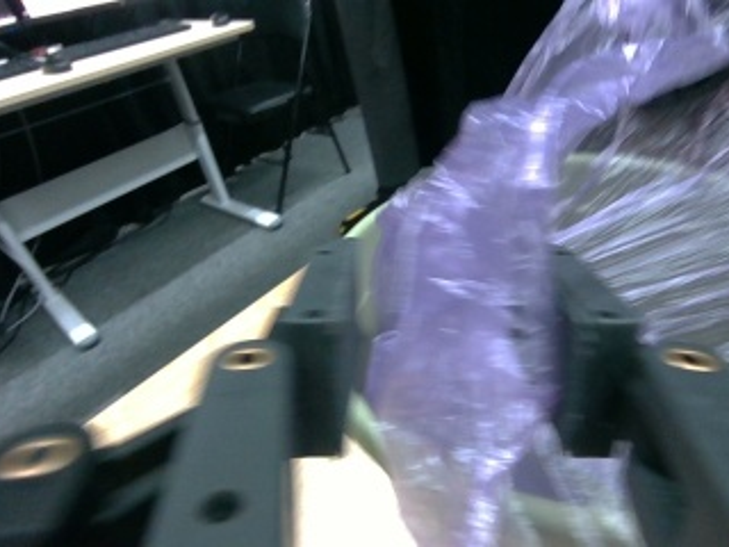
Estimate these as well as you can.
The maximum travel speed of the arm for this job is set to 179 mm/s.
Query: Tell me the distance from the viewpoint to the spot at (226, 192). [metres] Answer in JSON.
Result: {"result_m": 2.24}
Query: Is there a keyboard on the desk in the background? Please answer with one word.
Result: Yes
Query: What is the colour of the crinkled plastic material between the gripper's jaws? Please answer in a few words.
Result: Translucent purple
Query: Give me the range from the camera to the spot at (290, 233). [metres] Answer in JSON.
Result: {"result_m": 1.92}
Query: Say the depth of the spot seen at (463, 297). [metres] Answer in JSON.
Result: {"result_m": 0.09}
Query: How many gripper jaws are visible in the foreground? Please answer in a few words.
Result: Two jaws
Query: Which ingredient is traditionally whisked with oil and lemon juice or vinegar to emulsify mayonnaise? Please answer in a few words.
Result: Egg yolk
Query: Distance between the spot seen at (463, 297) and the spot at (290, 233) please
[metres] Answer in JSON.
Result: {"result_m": 1.86}
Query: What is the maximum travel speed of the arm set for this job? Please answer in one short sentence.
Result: The maximum travel speed of the arm is set to 179 mm/s.
